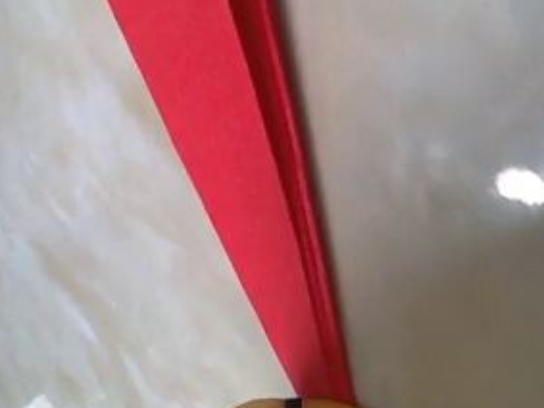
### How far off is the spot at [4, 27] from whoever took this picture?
0.133 m

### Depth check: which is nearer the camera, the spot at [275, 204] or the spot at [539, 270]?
the spot at [539, 270]

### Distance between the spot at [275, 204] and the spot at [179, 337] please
0.041 m

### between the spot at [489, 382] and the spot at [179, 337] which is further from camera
the spot at [179, 337]

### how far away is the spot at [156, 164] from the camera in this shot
0.108 m

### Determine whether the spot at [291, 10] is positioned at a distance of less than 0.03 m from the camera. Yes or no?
no

